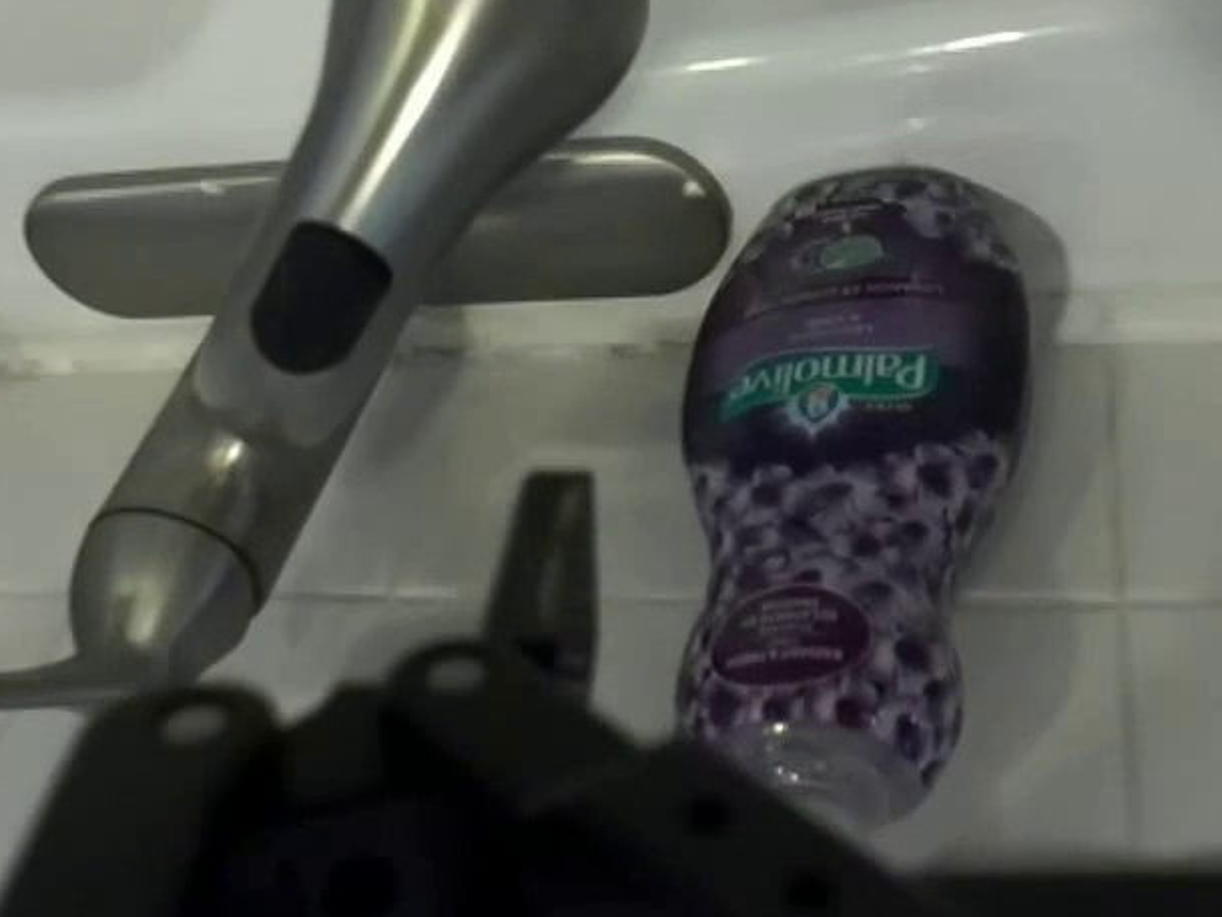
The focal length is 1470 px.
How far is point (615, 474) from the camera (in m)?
0.493
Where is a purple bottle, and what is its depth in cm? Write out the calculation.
Location: (851, 432)
Endpoints: (684, 453), (990, 517)
Apparent size = √((990 - 684)² + (517 - 453)²) = 313 px
Actual size ≈ 8.8 cm
Depth = focal length · actual size / apparent size = 1470 · 8.8 / 313 = 41.3 cm
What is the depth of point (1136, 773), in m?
0.380
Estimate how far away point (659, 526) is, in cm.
47.2
